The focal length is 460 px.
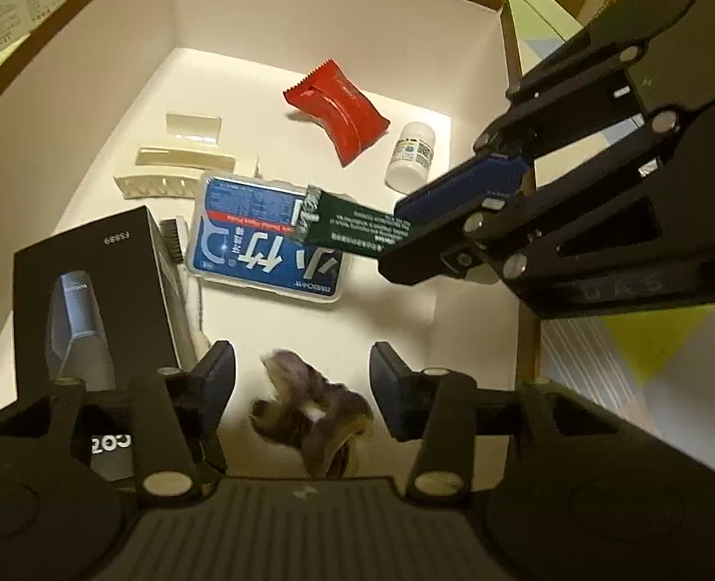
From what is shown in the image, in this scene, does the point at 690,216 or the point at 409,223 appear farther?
the point at 409,223

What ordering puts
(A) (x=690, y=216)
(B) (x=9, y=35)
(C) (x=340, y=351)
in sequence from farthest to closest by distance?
(B) (x=9, y=35) → (C) (x=340, y=351) → (A) (x=690, y=216)

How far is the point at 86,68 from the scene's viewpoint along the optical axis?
21.6 centimetres

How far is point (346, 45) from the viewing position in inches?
12.15

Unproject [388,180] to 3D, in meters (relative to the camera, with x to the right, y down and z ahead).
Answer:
(0.021, -0.073, 0.304)

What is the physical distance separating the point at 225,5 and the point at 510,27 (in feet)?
0.68

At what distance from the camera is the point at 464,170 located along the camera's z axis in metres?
0.16

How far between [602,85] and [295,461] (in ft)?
0.69

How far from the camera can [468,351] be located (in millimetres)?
198

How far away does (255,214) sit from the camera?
0.748 ft

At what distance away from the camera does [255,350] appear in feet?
0.81

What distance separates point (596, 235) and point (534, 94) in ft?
0.27

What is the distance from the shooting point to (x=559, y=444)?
0.238 feet

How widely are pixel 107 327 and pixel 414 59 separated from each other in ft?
0.90

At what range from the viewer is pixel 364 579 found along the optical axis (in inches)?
1.82

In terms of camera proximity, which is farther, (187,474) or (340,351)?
(340,351)

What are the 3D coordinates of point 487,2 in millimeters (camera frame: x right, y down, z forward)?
(92, -186, 256)

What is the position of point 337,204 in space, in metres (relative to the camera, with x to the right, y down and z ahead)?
(-0.008, -0.034, 0.181)

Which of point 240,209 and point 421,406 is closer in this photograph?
point 421,406

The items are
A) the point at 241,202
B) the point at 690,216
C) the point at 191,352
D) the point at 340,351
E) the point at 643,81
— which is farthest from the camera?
the point at 340,351

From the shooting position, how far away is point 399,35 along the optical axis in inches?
11.55

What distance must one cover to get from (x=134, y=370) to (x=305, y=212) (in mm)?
94

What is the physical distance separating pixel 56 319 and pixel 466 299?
192 millimetres
